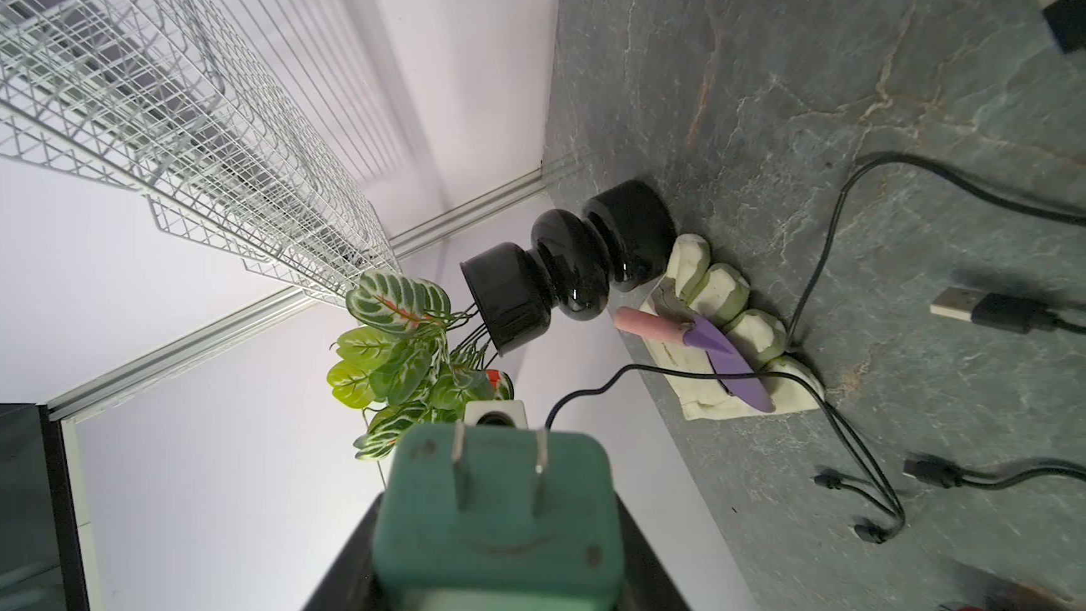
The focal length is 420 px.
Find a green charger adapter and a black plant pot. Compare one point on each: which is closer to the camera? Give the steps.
Green charger adapter: at (496, 535), depth ≈ 6.5 cm
Black plant pot: at (596, 251), depth ≈ 36.8 cm
Comparison: 6.5 < 36.8
Closer: green charger adapter
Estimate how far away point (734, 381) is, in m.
0.339
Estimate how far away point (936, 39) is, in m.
0.144
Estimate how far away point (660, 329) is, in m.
0.417
